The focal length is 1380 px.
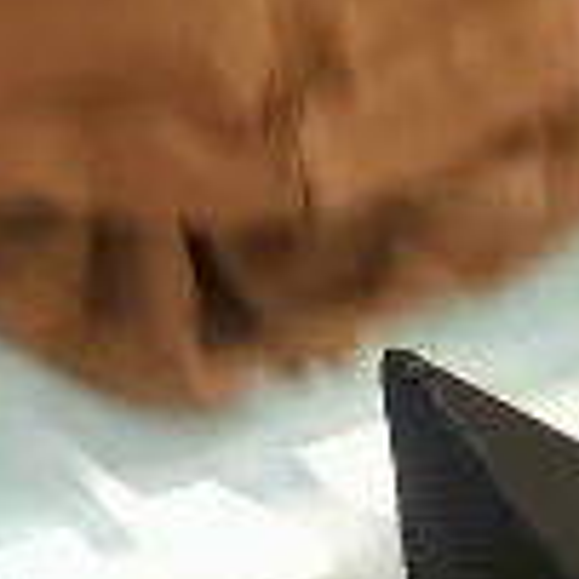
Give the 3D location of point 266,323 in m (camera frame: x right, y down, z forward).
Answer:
(-0.006, 0.009, 0.373)

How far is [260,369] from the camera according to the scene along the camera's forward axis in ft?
1.262

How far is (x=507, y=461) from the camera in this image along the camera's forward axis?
10.0cm

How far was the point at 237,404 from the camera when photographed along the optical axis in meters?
0.388

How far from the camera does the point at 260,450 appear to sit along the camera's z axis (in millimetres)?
396

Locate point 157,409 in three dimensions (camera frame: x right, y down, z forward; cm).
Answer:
(-3.5, 3.2, 37.2)

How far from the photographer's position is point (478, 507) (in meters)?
0.102

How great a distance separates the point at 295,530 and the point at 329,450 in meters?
0.025

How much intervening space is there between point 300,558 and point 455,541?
1.015 ft

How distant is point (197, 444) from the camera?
0.382 meters

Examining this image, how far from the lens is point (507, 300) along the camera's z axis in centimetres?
45.0

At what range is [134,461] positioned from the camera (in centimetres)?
37.1

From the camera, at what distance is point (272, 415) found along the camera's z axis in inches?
15.61

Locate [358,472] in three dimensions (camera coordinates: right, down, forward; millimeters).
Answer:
(20, 54, 420)

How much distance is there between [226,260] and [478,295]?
0.353ft

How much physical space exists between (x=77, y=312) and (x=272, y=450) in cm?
8.5

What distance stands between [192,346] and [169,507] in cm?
5.1
